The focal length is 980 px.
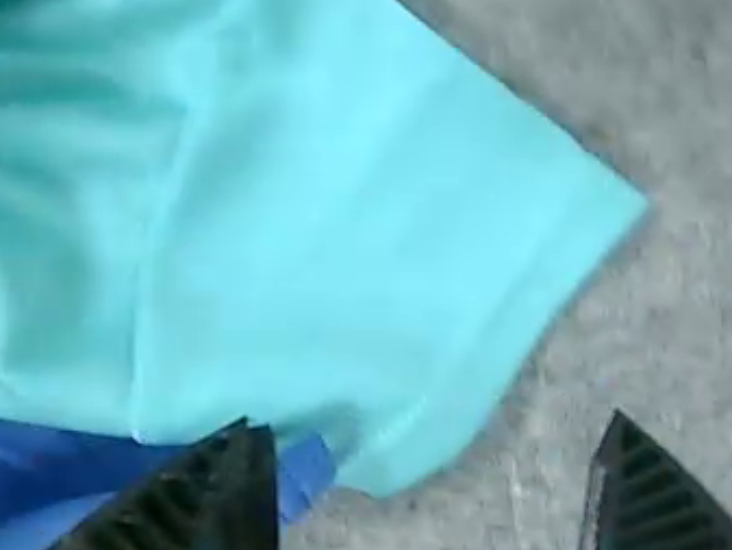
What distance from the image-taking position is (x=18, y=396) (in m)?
0.18

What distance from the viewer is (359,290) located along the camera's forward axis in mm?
213

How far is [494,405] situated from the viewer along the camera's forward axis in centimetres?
21.6

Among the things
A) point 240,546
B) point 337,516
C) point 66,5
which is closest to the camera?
point 240,546

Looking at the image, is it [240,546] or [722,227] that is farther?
[722,227]

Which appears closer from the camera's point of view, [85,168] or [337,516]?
[85,168]

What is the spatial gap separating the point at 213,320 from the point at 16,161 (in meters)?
0.05

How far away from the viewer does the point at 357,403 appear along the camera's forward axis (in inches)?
8.25

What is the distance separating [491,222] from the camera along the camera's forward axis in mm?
211

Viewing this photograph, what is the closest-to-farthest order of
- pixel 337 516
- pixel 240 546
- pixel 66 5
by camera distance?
pixel 240 546, pixel 66 5, pixel 337 516

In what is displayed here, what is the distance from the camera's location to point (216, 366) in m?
0.20

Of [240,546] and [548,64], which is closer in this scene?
[240,546]

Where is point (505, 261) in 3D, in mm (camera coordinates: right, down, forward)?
(30, -3, 212)

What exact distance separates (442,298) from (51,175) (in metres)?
0.08

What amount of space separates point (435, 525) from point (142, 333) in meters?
0.08

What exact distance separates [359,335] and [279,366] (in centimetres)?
1.9

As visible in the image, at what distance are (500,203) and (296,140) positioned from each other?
0.148ft

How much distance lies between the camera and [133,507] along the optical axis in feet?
0.36

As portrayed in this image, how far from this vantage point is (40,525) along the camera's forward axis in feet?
0.67

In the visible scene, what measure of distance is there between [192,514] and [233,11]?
0.12m

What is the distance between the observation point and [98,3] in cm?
19.2

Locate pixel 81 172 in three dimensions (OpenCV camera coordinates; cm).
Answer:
(-5.6, -2.0, 19.4)

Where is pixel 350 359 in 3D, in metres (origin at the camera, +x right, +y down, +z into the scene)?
(-0.003, 0.018, 0.211)
